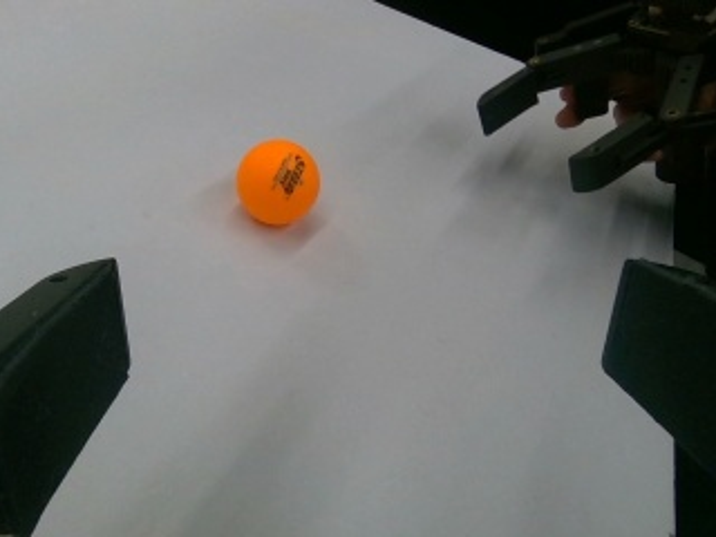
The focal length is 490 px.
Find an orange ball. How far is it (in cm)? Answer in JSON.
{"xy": [278, 173], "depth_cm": 21.7}
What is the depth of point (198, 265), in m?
0.217
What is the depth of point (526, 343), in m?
0.227
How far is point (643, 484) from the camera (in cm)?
18.9
